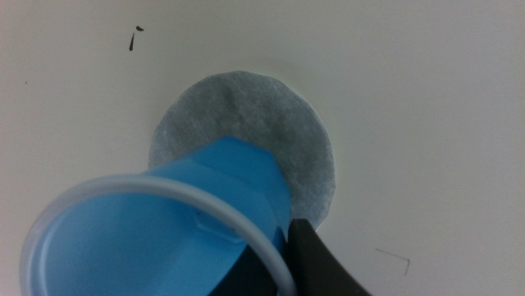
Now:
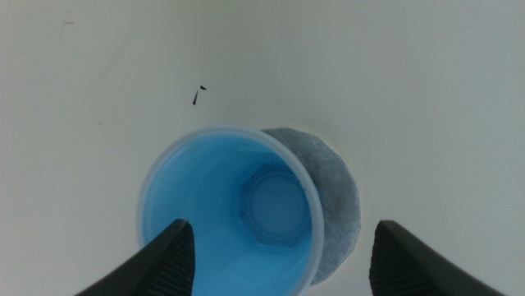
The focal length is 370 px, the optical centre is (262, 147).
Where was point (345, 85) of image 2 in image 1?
[311, 14]
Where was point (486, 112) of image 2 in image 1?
[483, 35]
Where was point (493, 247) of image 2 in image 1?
[492, 200]
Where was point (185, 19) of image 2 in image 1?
out of view
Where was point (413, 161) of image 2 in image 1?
[394, 103]
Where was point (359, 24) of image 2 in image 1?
out of view
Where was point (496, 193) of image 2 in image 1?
[496, 136]
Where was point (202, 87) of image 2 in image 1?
[138, 28]
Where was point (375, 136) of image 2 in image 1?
[348, 76]
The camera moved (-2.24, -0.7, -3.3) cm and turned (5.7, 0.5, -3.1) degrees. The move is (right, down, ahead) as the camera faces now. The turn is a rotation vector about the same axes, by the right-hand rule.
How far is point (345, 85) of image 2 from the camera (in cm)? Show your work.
Match in image 1: (311, 14)
Lens distortion: small
Without the rotation = (311, 14) rotated by (-5.7, -0.5, 3.1) degrees = (312, 57)
Shift in x = 312 − 345 = -33 px
Pixels from centre = 312 − 262 = 50 px
Depth = (focal length × move right − pixels from centre × move ahead) ÷ shift = (370 × (-2.24) − 50 × (-3.3)) ÷ (-33) = (-828.8 − (-165)) ÷ (-33) = -663.8 ÷ (-33) = 20.1 cm
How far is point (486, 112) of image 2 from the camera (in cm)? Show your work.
Match in image 1: (483, 35)
Lens distortion: small
Without the rotation = (483, 35) rotated by (-5.7, -0.5, 3.1) degrees = (478, 86)
Shift in y = 86 − 112 = -26 px
Pixels from centre = 86 − 147 = -61 px
Depth = (focal length × move down − pixels from centre × move ahead) ÷ shift = (370 × (-0.7) − (-61) × (-3.3)) ÷ (-26) = (-259 − 201.3) ÷ (-26) = -460.3 ÷ (-26) = 17.7 cm
